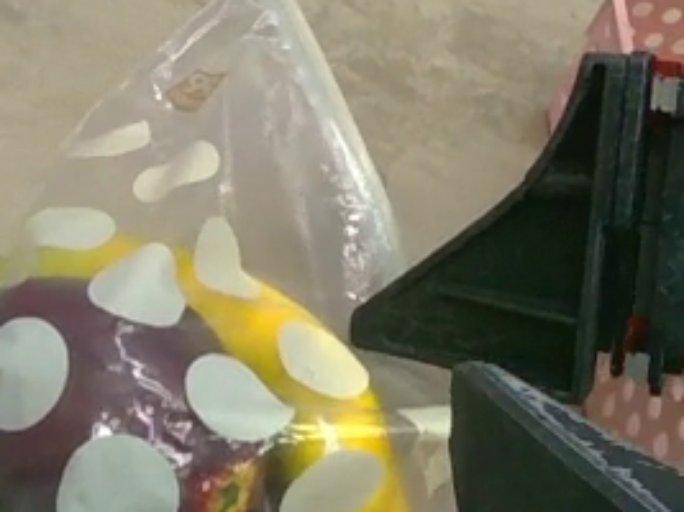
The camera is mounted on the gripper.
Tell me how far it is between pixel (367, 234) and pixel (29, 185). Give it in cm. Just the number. 16.8
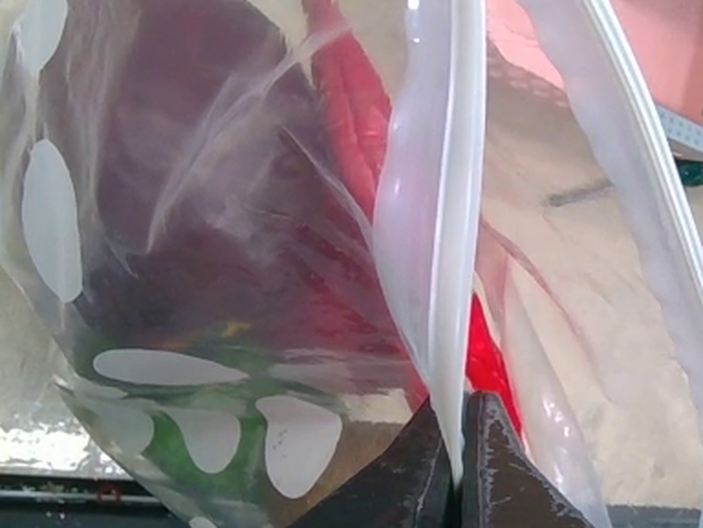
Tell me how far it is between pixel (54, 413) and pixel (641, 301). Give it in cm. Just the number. 31.0
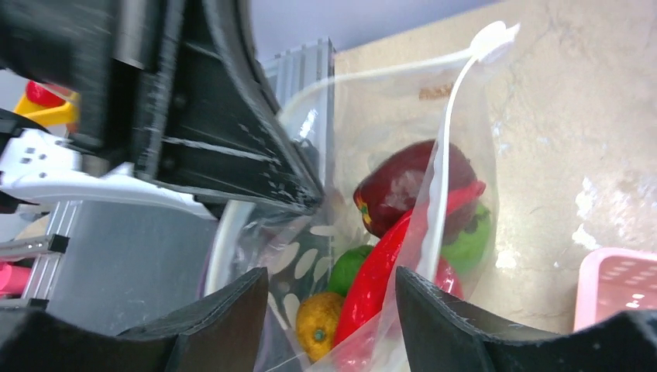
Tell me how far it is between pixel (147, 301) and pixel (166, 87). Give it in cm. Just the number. 44.6
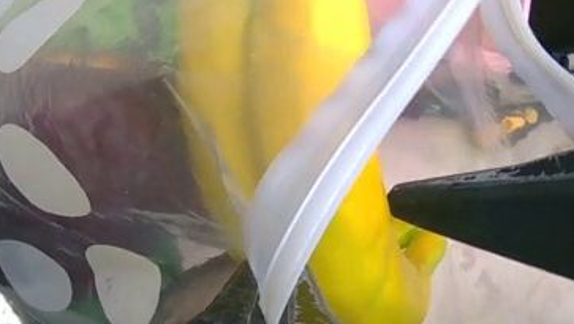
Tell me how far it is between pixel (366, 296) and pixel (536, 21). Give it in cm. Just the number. 40.7
